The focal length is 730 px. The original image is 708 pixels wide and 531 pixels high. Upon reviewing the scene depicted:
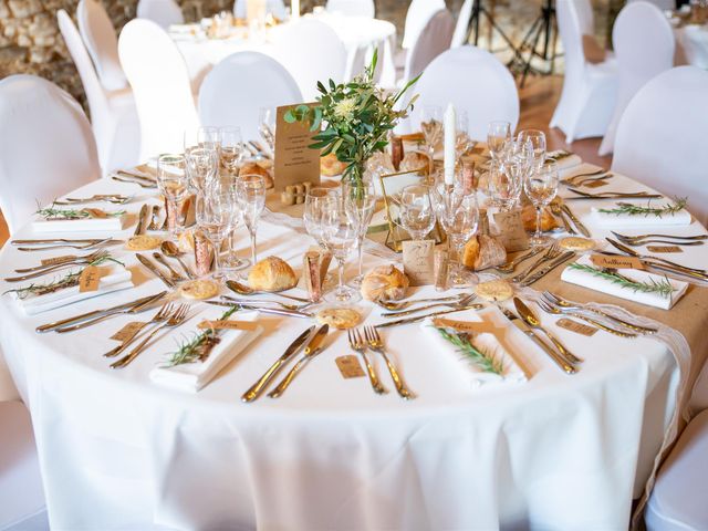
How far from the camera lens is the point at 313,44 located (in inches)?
166

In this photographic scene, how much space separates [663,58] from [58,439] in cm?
454

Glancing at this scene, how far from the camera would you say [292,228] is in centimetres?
198

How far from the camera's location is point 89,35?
4812mm

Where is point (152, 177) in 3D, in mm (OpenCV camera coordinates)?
(-652, -284, 2359)

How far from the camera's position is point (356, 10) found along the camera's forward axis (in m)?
6.44

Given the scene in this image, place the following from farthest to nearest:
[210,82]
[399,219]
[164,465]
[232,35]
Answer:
[232,35] > [210,82] > [399,219] > [164,465]

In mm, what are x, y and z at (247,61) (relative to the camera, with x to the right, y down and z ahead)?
(-459, -878, 3141)

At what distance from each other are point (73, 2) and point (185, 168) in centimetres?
479

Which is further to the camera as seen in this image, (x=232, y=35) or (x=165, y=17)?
(x=165, y=17)

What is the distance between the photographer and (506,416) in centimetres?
122

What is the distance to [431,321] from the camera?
1.43 m

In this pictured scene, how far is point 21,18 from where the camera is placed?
5695mm

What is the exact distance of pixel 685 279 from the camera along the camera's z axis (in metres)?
1.63

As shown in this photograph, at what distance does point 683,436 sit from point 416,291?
66 cm

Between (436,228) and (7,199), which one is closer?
(436,228)

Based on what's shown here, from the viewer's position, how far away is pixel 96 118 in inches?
191

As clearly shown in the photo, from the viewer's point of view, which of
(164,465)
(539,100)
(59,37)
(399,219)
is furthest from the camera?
(539,100)

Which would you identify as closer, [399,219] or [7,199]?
[399,219]

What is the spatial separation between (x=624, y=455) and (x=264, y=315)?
741mm

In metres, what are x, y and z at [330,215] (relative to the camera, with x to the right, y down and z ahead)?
(-0.05, -0.11, 1.52)

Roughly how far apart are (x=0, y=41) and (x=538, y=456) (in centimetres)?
567

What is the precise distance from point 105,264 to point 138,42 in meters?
2.73
